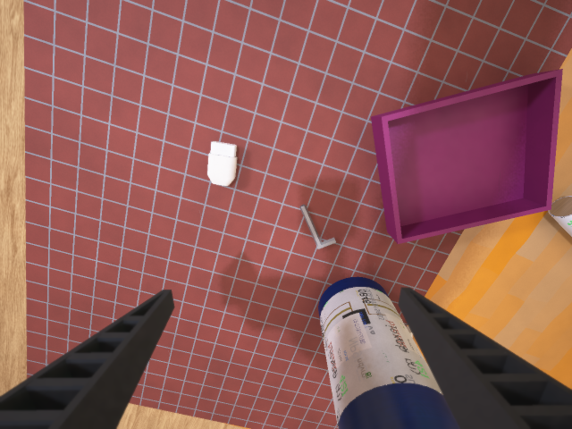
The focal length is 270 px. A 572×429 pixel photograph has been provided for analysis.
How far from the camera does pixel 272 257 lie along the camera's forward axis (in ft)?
0.77

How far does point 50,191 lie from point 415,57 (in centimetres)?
28.7

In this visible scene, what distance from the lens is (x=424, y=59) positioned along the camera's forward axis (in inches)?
7.16

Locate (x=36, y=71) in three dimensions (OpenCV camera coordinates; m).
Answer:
(-0.169, -0.097, 0.184)

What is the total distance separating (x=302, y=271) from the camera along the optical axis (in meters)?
0.24

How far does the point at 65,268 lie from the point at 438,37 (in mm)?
340

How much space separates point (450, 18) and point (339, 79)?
7.8cm

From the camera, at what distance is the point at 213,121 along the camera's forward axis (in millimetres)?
195

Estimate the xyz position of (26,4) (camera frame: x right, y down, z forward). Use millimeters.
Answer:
(-164, -133, 171)

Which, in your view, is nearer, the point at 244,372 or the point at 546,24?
the point at 546,24

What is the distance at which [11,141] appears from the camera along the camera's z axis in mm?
981

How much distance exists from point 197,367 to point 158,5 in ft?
1.01

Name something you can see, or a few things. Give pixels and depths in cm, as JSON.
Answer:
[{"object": "tray", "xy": [469, 157], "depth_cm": 20.1}, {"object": "hex key", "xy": [314, 229], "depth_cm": 21.9}, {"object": "bottle", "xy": [376, 363], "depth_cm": 15.8}, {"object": "plug", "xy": [222, 163], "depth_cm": 19.3}]

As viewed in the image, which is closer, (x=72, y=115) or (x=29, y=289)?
(x=72, y=115)

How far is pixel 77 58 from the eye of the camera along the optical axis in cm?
18.1

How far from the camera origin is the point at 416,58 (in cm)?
18.2

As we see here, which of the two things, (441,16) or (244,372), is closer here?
(441,16)

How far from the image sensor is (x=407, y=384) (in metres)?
0.14
